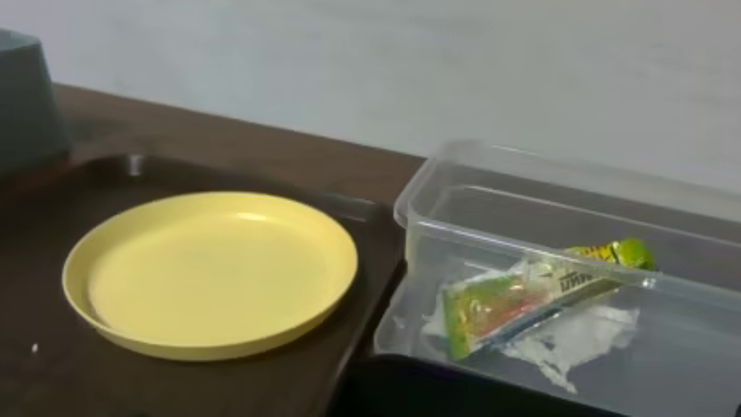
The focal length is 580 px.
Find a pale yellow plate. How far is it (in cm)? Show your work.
Position in the image: (206, 277)
Edge pixels: (65, 285), (355, 267)
Size in pixels = √((355 − 65)² + (285 − 267)²) = 291 px
Physical size ≈ 18.0 cm
Depth = focal length × physical size / size in pixels = 580 × 18.0 / 291 = 35.9 cm
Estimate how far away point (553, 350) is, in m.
0.342
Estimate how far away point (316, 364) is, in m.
0.334
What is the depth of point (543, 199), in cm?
38.6
